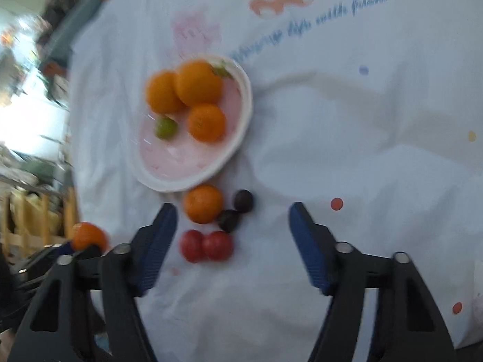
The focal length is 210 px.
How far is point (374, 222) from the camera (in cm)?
13.5
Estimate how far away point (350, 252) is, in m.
0.07
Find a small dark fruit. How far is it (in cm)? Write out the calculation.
Location: (242, 203)
Edges: (243, 189), (243, 213)
Span in the image = 213 − 189 = 24 px
True span ≈ 2.3 cm
Distance from the camera = focal length × true span ÷ span in the image = 210 × 2.3 ÷ 24 = 20.1 cm
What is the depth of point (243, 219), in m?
0.21
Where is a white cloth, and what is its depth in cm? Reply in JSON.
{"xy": [371, 102], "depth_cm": 16.5}
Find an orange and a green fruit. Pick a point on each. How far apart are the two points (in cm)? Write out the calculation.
Orange: pixel (204, 202), depth ≈ 21.0 cm
Green fruit: pixel (165, 127), depth ≈ 27.6 cm
Difference across the image ≈ 10.4 cm
Depth difference = 27.6 − 21.0 = 6.6 cm
Straight-line distance = √(difference across the image² + depth difference²) = √(10.4² + 6.6²) = 12.3 cm
